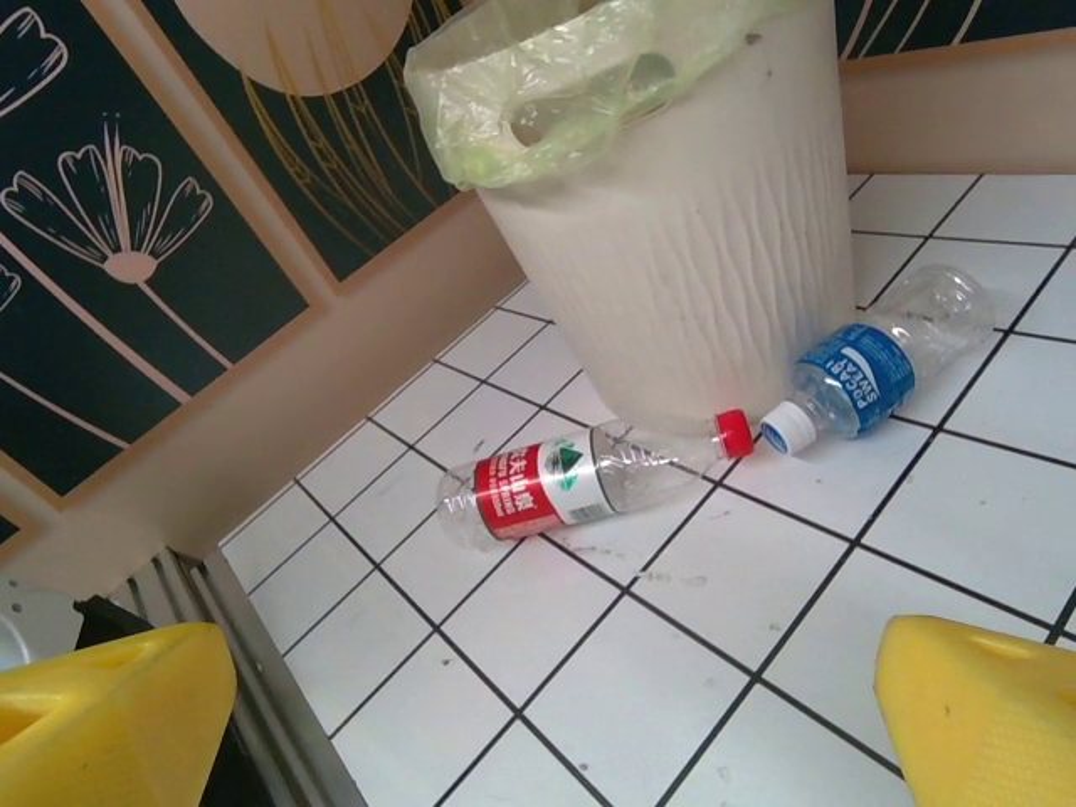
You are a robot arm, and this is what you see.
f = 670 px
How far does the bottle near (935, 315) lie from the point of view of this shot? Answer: 436 mm
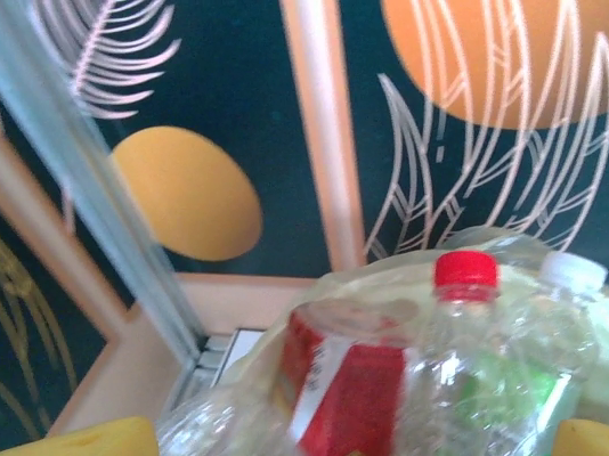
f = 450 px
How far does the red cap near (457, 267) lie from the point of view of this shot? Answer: 219 mm
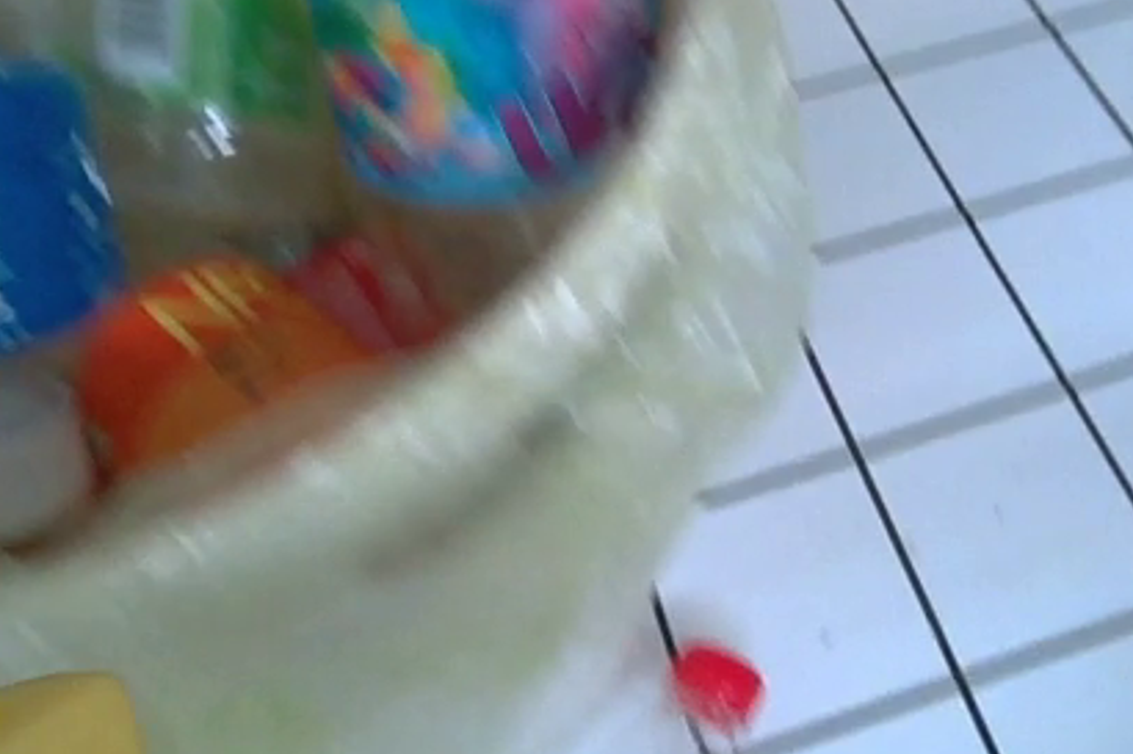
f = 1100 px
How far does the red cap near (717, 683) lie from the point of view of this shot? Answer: 371 mm
